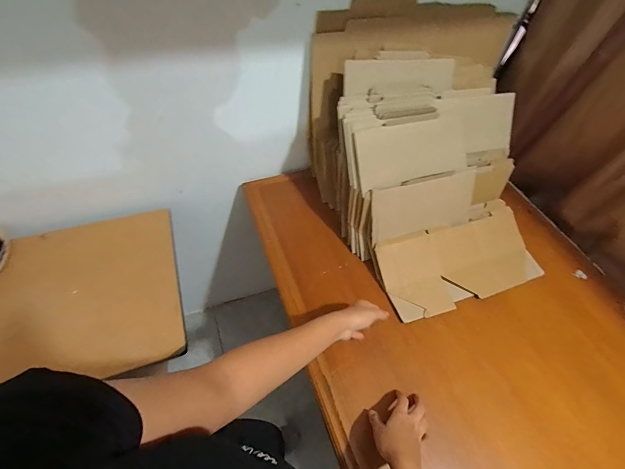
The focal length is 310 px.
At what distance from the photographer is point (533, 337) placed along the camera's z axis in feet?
2.158

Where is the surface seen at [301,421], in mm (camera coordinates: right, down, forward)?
(-43, 723, 1187)

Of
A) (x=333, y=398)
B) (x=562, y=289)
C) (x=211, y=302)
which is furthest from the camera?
(x=211, y=302)

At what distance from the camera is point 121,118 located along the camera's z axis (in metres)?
0.659

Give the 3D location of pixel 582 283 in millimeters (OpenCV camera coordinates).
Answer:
(664, 120, 758)

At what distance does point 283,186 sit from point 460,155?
1.500 ft

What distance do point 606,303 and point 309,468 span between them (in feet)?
3.463

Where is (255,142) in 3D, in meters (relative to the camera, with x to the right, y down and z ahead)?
(-0.158, -0.254, 0.850)

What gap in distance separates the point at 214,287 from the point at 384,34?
110.7 centimetres

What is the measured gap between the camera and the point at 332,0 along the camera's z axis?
649 millimetres

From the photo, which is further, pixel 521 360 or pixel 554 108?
pixel 554 108

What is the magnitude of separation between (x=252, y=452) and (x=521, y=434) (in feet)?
1.591

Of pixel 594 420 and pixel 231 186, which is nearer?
pixel 594 420

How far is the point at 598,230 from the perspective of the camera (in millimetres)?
781

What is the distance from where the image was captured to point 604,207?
29.89 inches

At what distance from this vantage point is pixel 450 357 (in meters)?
0.630

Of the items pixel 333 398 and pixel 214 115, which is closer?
pixel 333 398

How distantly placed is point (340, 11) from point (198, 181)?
1.788 feet

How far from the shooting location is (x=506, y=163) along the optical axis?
0.752m

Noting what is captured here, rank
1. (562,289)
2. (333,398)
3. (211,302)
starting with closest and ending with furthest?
(333,398) < (562,289) < (211,302)

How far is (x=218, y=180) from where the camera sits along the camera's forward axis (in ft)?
2.913

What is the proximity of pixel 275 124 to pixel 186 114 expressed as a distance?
8.76 inches

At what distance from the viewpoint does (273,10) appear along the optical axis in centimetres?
63.0
